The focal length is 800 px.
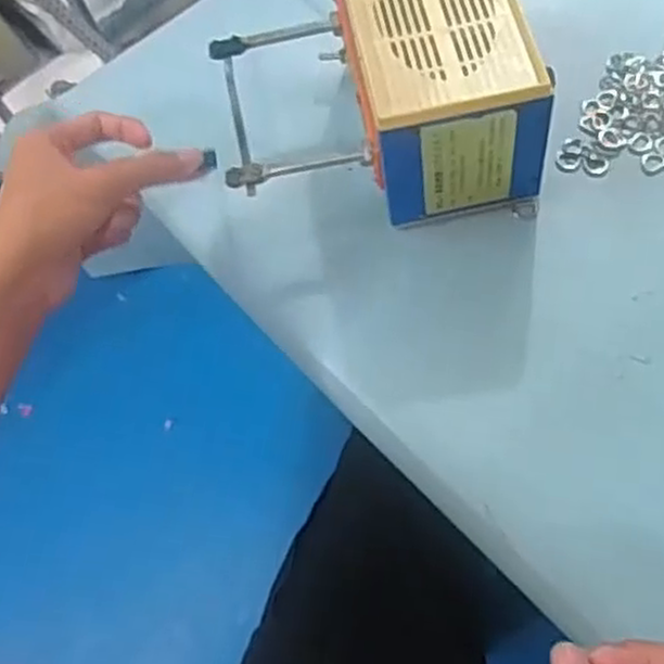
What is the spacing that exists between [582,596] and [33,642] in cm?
102.5

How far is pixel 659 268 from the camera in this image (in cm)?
52.6

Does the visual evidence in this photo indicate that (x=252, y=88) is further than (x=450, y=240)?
Yes

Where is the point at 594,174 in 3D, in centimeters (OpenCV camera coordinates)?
(19.2, -11.6, 56.3)

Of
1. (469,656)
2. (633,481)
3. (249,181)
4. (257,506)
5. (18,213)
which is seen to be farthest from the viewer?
(257,506)

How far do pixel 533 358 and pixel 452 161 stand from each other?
5.56 inches

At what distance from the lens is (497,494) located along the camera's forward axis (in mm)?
500

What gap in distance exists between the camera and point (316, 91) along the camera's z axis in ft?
2.11

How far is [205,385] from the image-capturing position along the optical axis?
135.4 centimetres

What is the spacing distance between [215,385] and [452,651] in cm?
78.7

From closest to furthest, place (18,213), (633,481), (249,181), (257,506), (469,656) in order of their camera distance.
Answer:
(18,213), (633,481), (249,181), (469,656), (257,506)

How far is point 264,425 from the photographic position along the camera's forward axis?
4.257 ft

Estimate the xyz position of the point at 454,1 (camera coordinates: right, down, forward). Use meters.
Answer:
(0.081, -0.218, 0.508)

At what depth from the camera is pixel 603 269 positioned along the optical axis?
533mm

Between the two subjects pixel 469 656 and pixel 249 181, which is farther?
pixel 469 656

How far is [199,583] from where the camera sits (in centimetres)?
122.6

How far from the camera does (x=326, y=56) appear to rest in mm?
628

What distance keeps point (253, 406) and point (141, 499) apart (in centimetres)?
22.0

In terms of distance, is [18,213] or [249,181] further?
[249,181]

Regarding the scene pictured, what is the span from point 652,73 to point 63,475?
3.548 ft

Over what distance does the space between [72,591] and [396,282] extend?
943mm

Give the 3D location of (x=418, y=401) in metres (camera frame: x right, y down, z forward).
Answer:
(0.058, 0.045, 0.530)

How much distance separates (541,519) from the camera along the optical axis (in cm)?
48.9
